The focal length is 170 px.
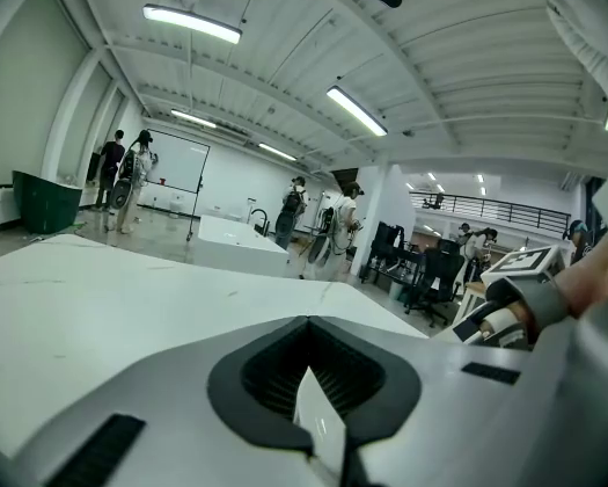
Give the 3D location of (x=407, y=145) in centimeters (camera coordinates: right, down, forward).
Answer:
(217.0, -203.4, 302.6)

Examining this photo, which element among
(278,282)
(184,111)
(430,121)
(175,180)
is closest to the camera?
(278,282)

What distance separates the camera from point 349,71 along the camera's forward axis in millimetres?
1672

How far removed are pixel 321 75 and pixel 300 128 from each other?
1.832 metres

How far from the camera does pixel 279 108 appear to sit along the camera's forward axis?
299.9 centimetres

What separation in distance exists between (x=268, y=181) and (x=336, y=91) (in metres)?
3.674

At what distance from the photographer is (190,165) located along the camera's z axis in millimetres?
2676

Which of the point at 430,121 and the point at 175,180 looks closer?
the point at 430,121

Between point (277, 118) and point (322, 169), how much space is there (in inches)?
76.43

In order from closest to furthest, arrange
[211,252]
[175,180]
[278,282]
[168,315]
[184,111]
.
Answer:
[168,315] < [278,282] < [211,252] < [175,180] < [184,111]

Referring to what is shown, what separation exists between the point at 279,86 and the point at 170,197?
4.145m

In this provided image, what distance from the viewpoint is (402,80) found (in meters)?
1.524

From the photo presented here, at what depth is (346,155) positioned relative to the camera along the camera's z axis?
445.5cm

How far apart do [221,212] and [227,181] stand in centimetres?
94.0

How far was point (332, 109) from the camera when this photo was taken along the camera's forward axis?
2.665 meters

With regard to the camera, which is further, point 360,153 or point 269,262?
point 360,153

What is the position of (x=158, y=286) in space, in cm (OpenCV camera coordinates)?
(-21.9, 6.8, 21.7)

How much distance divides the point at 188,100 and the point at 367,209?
5082 mm

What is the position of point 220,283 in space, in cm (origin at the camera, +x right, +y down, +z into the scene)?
(-15.3, 7.5, 30.3)

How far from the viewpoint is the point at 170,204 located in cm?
422.4

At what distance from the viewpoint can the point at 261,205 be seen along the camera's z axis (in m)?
5.325

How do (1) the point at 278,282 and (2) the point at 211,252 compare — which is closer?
(1) the point at 278,282

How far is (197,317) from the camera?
19.5 centimetres
